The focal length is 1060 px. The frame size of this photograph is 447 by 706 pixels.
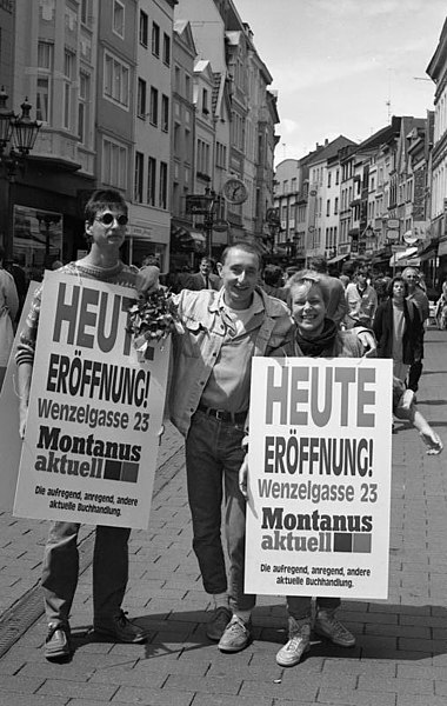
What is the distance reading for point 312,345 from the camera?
4.82m

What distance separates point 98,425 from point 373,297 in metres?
13.7

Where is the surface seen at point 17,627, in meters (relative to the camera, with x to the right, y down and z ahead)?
(-0.98, 1.30, 5.02)

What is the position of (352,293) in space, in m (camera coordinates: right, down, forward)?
(1.95, -0.90, 16.05)

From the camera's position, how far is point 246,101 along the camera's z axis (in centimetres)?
6788

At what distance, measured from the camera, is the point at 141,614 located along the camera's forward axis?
530 centimetres

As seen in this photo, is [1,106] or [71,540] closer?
[71,540]

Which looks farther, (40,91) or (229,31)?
(229,31)

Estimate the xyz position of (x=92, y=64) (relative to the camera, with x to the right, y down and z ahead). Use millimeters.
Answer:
(-3871, -8522, 31281)

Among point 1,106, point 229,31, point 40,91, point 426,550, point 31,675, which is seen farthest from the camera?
point 229,31

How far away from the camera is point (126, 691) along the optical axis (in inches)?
169

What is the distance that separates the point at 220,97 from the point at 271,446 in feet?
176

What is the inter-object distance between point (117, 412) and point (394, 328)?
831cm

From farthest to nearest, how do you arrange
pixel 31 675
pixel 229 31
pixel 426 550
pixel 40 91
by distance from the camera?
pixel 229 31, pixel 40 91, pixel 426 550, pixel 31 675

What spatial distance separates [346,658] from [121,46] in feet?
105

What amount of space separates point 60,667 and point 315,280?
203cm

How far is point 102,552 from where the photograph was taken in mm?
4910

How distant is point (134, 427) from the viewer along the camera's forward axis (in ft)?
15.8

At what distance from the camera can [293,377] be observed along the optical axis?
4.72m

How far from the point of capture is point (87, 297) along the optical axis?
4777 millimetres

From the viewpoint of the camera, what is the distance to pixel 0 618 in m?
5.12

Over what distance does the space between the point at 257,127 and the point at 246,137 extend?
654 cm

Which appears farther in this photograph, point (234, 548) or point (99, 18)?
point (99, 18)
